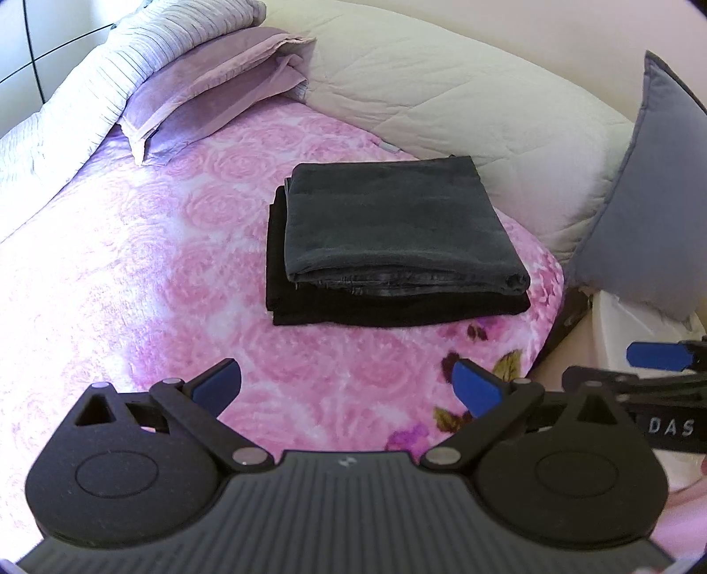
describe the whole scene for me A gripper with black jaws and blue pads is over a bed with a pink floral sheet. Two dark folded cloth items, one grey and one black, are stacked on the sheet. Pillows and a pale padded surface are around the far side.
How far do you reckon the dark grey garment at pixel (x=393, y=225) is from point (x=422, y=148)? 10.9 in
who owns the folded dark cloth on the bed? Can't tell from the photo.
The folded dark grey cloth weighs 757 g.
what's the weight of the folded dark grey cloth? 757 g
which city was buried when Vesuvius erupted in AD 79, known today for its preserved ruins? Pompeii was buried by the eruption of Vesuvius in AD 79.
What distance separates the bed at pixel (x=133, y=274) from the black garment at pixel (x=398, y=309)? 15.1 in
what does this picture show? A stack of dark folded cloth on a pink floral bed, seen from above a black gripper.
